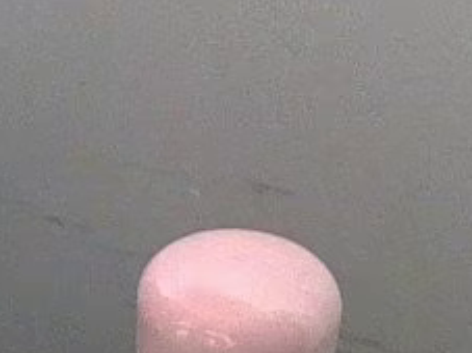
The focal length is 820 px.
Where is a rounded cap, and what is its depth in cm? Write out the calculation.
Pixel: (238, 306)
Opposite edges: (138, 339), (334, 345)
Apparent size = √((334 − 138)² + (345 − 339)²) = 196 px
True size ≈ 3.1 cm
Depth = focal length × true size / apparent size = 820 × 3.1 / 196 = 13.0 cm
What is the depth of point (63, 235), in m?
0.44
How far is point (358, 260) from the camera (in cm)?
35.1
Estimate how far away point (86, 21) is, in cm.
40.1
